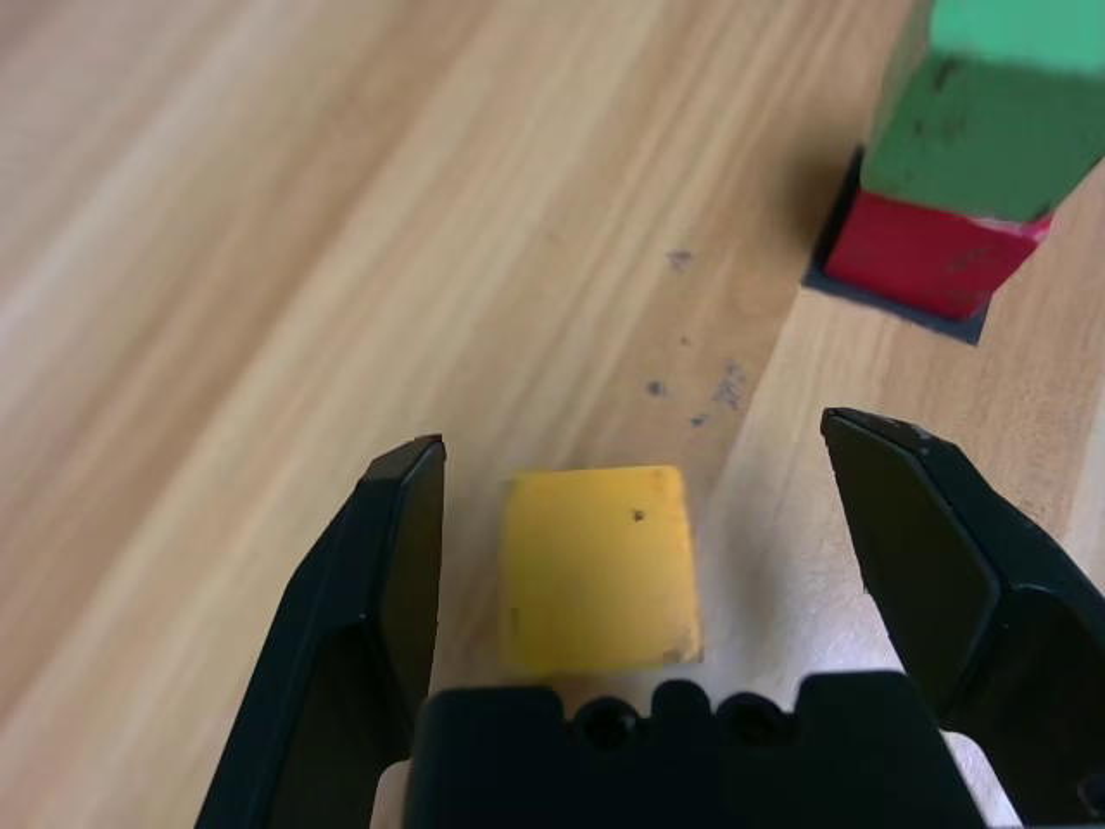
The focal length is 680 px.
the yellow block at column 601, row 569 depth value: 13.4 cm
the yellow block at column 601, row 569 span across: 3.8 cm
